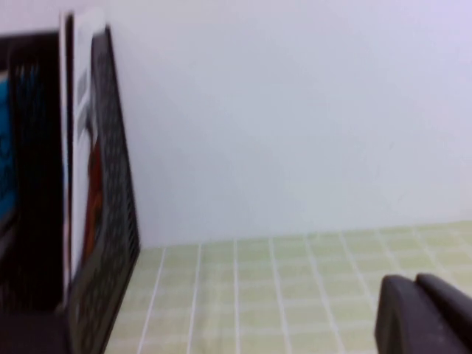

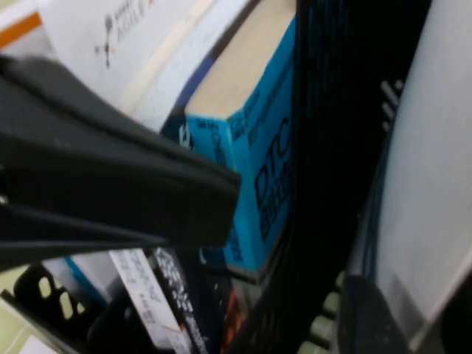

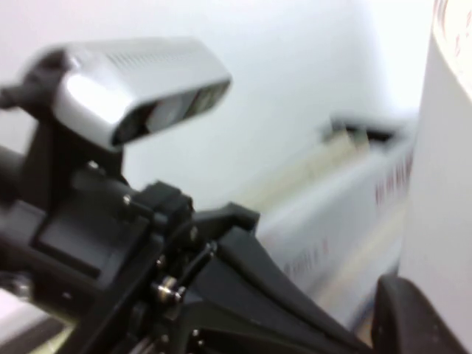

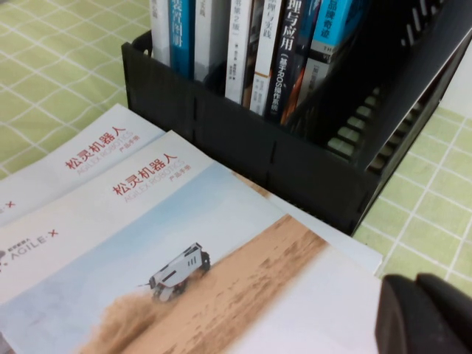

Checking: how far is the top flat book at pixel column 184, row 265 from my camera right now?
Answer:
About 12.8 in
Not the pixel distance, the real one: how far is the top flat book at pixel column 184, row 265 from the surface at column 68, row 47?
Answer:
About 14.3 in
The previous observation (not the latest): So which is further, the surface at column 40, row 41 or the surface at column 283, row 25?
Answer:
The surface at column 283, row 25
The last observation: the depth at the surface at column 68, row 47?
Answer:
About 21.8 in
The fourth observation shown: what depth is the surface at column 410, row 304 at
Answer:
About 3.7 in
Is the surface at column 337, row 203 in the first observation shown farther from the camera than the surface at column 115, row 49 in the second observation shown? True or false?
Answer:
True
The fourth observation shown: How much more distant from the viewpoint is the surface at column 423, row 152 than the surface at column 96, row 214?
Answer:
About 4.3 in
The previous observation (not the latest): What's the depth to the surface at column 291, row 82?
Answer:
About 25.3 in
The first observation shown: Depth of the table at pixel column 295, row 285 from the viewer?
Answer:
About 19.3 in
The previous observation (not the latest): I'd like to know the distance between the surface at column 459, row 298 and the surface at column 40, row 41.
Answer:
About 18.3 in
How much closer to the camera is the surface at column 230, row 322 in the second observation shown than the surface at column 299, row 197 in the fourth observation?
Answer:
3.6 in
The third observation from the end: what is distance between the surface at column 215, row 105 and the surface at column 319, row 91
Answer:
About 3.6 in
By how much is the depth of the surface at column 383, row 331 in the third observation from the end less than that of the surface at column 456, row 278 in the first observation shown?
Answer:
15.6 in
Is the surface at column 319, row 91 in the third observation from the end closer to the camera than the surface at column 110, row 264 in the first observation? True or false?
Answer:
True
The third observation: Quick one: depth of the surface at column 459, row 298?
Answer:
About 3.8 in
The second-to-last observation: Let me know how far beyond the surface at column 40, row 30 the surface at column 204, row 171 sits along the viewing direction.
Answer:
About 5.9 in
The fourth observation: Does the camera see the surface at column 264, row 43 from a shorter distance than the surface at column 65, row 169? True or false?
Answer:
True
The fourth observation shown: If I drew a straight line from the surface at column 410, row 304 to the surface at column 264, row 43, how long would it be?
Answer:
About 10.7 in
